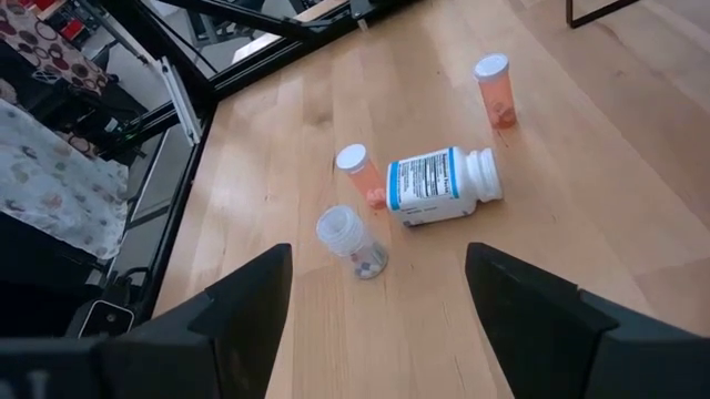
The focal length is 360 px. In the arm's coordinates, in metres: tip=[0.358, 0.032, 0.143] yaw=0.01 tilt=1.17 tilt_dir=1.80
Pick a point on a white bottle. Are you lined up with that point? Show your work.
White bottle: pixel (438, 186)
Going straight down, the gripper lands at: (491, 389)
Error right in the picture ~ 0.003 m
Error up in the picture ~ 0.126 m
Picture right, in the arm's axes = (cos(yaw), sin(yaw)) = (cos(0.01), sin(0.01)) = (1.000, 0.010)
Picture up, in the arm's axes = (-sin(yaw), cos(yaw)) = (-0.010, 1.000)
Move = error right * picture right + error up * picture up = 0.003 * (1.000, 0.010) + 0.126 * (-0.010, 1.000) = (0.002, 0.126) m
New position = tip + move = (0.358, 0.032) + (0.002, 0.126) = (0.360, 0.158) m
Distance to move = sqrt(0.002**2 + 0.126**2) = 0.126 m
Lined up (within 0.02 m)? 0.126 >= 0.02, so no
